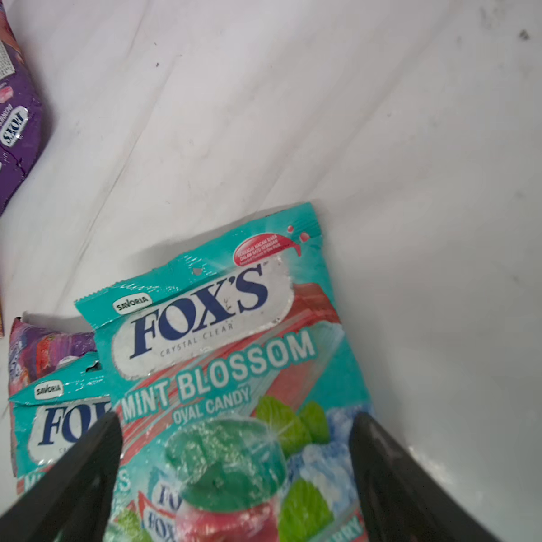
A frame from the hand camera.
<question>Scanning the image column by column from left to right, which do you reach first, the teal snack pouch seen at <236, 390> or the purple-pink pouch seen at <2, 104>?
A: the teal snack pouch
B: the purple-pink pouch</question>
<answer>B</answer>
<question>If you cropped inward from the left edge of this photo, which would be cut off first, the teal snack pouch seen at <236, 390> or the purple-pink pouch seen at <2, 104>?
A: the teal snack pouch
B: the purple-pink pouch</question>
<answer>B</answer>
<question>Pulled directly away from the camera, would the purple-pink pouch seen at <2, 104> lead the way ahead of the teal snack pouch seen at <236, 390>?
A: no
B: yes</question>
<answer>B</answer>
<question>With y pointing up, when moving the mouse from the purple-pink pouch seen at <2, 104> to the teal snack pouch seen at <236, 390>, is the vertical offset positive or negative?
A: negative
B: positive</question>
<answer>A</answer>
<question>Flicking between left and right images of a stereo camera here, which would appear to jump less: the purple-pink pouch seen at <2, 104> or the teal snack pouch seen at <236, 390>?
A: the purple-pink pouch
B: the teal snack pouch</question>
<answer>A</answer>
